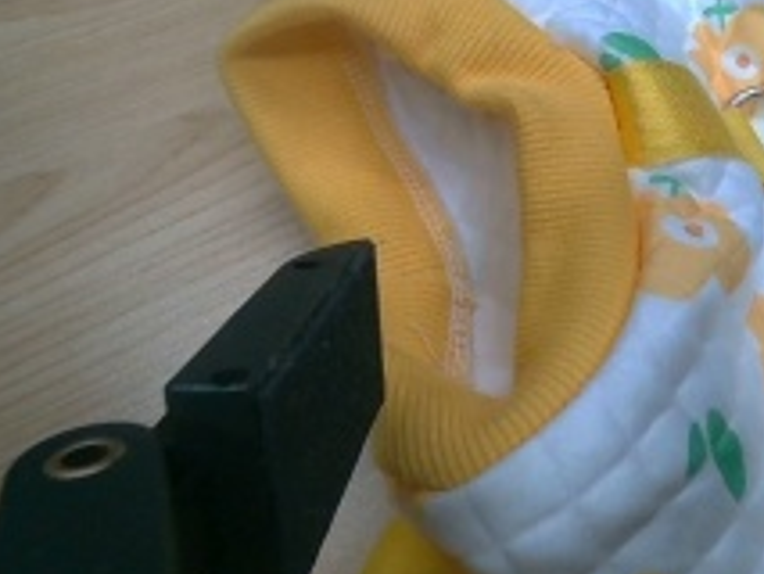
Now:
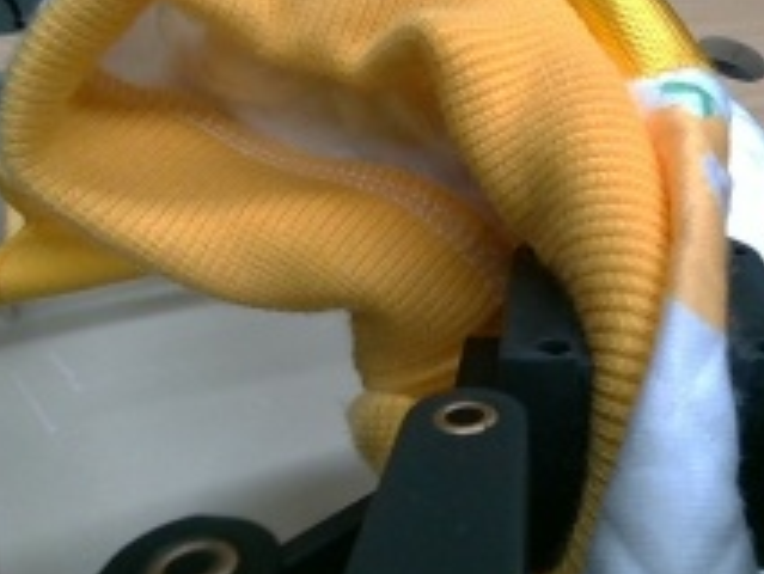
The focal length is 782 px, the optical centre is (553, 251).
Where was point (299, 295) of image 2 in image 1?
moved
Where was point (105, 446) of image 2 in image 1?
out of view
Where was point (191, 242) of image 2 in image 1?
moved
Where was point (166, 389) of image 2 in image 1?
out of view
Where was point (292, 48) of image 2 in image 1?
moved
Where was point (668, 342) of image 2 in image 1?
moved
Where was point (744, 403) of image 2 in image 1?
moved
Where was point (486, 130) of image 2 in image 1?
moved
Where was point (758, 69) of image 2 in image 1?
out of view
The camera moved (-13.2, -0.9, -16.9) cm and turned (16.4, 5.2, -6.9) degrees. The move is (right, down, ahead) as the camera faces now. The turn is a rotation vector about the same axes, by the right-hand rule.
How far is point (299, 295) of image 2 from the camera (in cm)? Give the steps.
Same point in image 1: it moved, so can't triangulate
Depth ≈ 10.7 cm
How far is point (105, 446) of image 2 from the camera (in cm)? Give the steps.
Same point in image 1: out of view, so can't triangulate
Depth ≈ 24.2 cm
